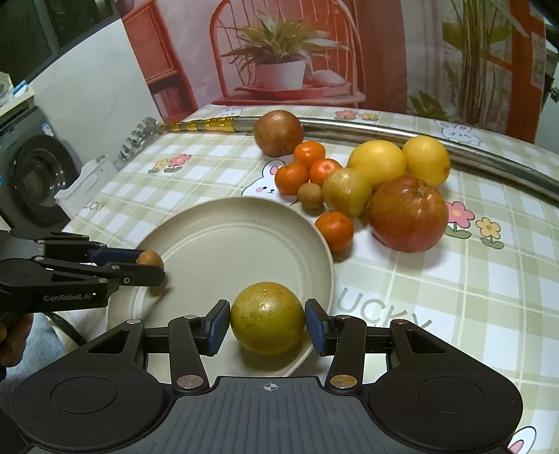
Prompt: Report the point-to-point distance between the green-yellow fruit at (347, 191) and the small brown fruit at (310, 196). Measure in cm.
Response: 4.2 cm

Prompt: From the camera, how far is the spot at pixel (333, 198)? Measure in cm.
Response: 22.9 cm

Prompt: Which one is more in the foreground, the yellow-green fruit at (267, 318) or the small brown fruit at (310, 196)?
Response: The yellow-green fruit

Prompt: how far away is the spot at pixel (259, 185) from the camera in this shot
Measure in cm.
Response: 31.3 cm

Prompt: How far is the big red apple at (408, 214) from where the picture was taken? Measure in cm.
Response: 17.3 cm

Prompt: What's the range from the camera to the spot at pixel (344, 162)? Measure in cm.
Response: 30.9 cm

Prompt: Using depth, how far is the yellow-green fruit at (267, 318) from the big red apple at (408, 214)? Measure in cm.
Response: 12.8 cm

